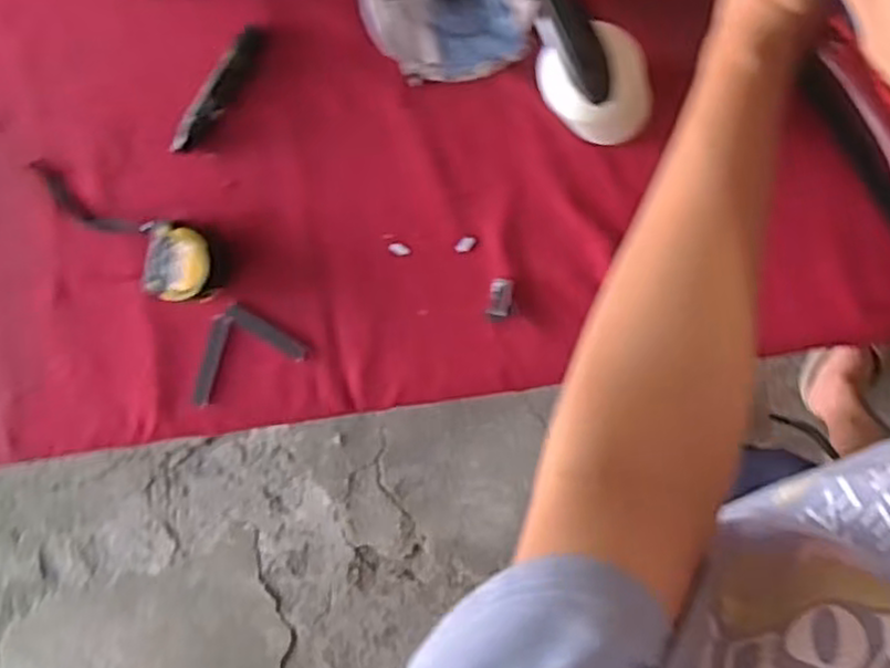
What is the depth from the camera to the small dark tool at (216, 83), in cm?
72.4
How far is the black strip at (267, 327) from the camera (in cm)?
72.7
